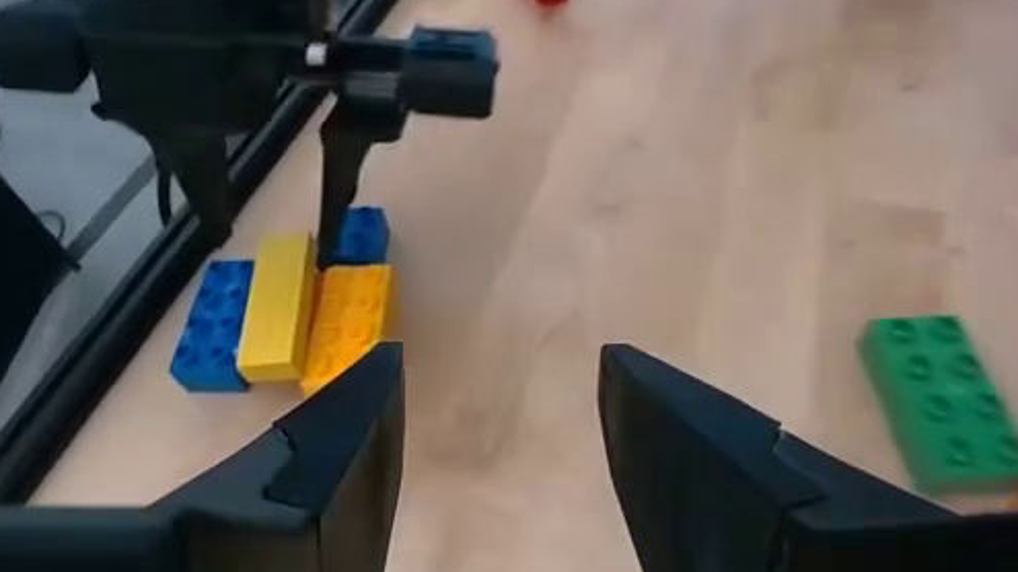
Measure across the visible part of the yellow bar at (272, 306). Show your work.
Actual span ≈ 2.8 cm
Edges: (247, 303), (312, 313)
Span in pixels = √((312 - 247)² + (313 - 303)²) = 66 px
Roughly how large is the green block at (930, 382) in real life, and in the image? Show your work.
Actual span ≈ 6.4 cm
Edges: (898, 319), (983, 488)
Span in pixels = √((983 - 898)² + (488 - 319)²) = 189 px
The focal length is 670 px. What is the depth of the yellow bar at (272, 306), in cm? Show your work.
Distance = focal length · actual span / span in pixels = 670 · 2.8 / 66 = 28.4 cm
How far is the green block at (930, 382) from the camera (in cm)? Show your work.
Distance = focal length · actual span / span in pixels = 670 · 6.4 / 189 = 22.7 cm
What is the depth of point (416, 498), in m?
0.262
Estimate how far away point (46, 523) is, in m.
0.036
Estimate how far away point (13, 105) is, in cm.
215.5
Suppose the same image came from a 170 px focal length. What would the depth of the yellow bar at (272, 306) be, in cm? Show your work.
Distance = focal length · actual span / span in pixels = 170 · 2.8 / 66 = 7.2 cm
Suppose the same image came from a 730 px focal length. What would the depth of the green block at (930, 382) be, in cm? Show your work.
Distance = focal length · actual span / span in pixels = 730 · 6.4 / 189 = 24.7 cm
